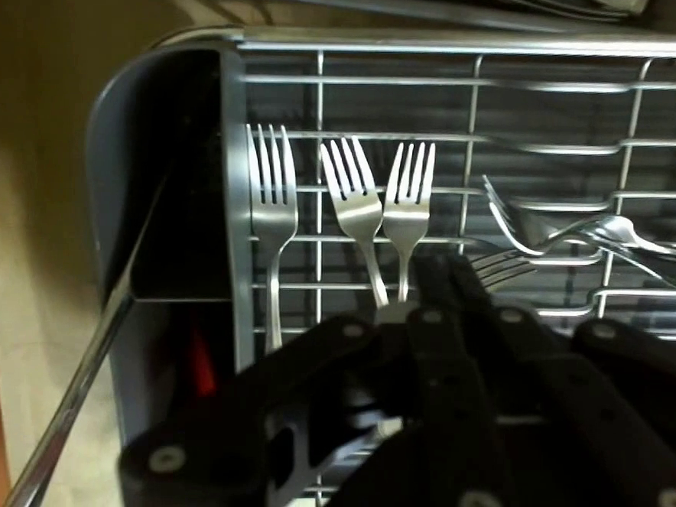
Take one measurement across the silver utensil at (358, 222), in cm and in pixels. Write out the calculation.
Actual size ~ 2.6 cm
Opposite edges: (340, 228), (382, 216)
Size in pixels = sqrt((382 - 340)**2 + (228 - 216)**2) = 44 px
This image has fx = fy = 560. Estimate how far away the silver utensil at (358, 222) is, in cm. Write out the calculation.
Depth = focal length * actual size / size in pixels = 560 * 2.6 / 44 = 33.1 cm
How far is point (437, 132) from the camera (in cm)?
32.5
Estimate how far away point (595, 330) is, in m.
0.12
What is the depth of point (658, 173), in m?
0.33
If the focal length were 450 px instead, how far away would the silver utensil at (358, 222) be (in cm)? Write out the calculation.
Depth = focal length * actual size / size in pixels = 450 * 2.6 / 44 = 26.6 cm
